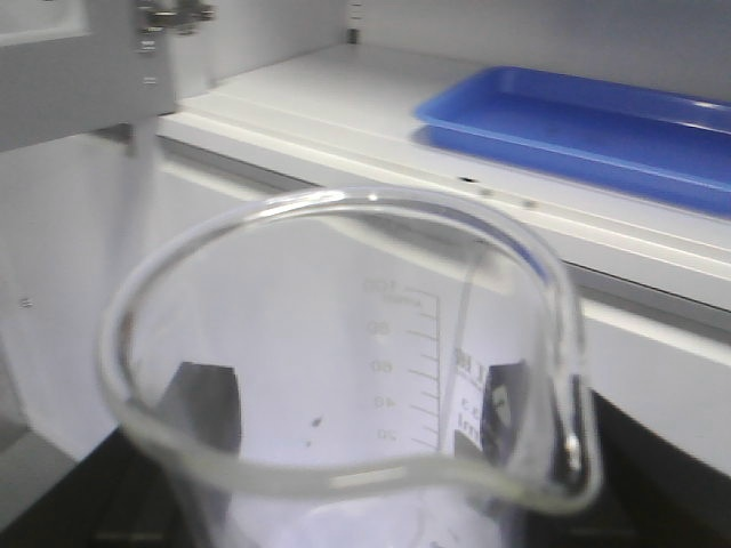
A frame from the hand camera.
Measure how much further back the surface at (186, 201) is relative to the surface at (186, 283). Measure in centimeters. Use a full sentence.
With the surface at (186, 283) set to zero depth, the surface at (186, 201) sits at 54.8 cm.
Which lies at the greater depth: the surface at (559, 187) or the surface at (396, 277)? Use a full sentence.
Checking the surface at (559, 187) against the surface at (396, 277), the farther from the camera turns out to be the surface at (559, 187).
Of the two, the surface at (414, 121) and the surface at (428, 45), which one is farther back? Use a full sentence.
Comparing the surface at (414, 121) with the surface at (428, 45), the object at greater depth is the surface at (428, 45).
